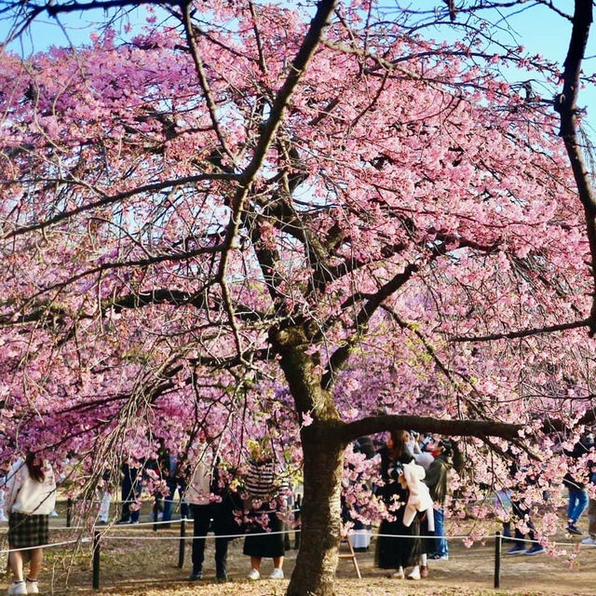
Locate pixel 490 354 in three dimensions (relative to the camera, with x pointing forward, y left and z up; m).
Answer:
(10.52, -2.43, -0.71)

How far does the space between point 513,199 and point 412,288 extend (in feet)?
6.00

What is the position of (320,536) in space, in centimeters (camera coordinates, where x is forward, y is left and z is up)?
(786, -22, -226)

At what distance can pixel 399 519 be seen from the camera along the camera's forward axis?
10.7m

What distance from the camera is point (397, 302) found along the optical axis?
9.70 metres

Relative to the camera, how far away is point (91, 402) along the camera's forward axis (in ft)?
26.7

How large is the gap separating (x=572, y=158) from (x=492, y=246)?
3584 mm

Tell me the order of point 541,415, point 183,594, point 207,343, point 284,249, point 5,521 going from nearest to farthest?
point 207,343 → point 284,249 → point 183,594 → point 541,415 → point 5,521

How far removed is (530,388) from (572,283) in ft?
4.70

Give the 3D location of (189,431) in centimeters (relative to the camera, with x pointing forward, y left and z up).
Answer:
(937, 122, -151)

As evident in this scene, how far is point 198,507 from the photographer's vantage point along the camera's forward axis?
10578 millimetres

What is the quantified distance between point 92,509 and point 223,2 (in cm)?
473

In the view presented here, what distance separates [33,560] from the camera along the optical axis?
363 inches

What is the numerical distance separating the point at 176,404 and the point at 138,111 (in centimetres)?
349

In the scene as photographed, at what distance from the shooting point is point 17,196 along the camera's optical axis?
734 centimetres

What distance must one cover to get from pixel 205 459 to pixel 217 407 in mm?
1363

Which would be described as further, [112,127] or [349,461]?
[349,461]

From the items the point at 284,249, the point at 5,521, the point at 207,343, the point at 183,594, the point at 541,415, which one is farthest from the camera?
the point at 5,521

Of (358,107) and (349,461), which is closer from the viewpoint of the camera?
(358,107)

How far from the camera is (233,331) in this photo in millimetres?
5727

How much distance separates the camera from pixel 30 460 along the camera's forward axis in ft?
28.7

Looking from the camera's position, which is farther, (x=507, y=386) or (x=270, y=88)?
(x=507, y=386)

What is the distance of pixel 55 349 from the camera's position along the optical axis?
7637mm
